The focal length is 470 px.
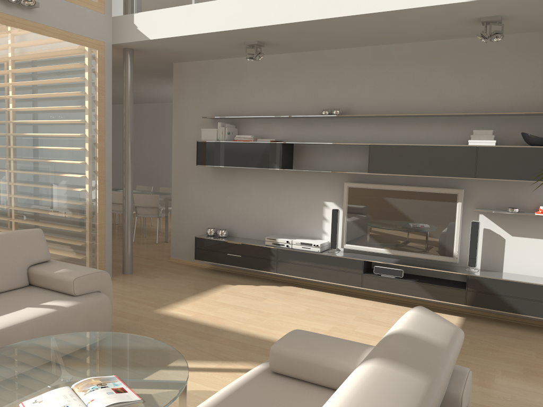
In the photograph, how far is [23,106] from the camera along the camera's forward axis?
176 inches

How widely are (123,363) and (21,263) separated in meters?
1.63

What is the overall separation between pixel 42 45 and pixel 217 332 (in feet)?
10.6

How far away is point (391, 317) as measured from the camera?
4.50 metres

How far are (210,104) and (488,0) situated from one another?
352cm

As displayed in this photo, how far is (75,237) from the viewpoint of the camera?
5.10 m

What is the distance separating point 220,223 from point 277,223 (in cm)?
85

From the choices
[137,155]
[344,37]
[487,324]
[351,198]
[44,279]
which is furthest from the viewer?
[137,155]

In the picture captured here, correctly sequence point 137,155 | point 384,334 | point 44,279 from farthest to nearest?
point 137,155 > point 384,334 > point 44,279

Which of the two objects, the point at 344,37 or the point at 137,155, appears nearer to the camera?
the point at 344,37

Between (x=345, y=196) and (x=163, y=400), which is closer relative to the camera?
(x=163, y=400)

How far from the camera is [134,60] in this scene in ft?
20.4

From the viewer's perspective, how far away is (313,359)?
220 cm

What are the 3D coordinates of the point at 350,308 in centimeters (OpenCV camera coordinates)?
(79, 106, 475)

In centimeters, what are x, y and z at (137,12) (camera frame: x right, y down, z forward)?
(-148, -211, 518)

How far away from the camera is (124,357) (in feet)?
8.46

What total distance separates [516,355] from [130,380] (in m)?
2.98

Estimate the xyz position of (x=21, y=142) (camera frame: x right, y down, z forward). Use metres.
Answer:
(-2.38, -0.58, 4.48)

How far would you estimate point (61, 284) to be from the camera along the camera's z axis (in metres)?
3.47

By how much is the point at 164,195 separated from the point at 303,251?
154 inches

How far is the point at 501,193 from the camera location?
4.49m

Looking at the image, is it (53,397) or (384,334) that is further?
(384,334)

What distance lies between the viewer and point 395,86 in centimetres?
491
